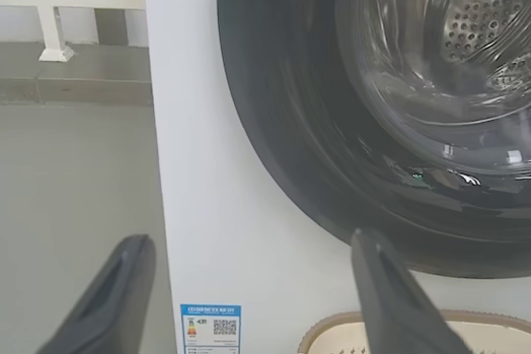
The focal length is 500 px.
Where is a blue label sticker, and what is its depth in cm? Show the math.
Location: (211, 322)
Edge pixels: (182, 334), (240, 334)
Apparent size = 240 − 182 = 58 px
Actual size ≈ 6.1 cm
Depth = focal length × actual size / apparent size = 500 × 6.1 / 58 = 52.6 cm
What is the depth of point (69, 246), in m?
0.750
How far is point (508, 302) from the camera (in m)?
0.556
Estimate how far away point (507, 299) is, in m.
0.553
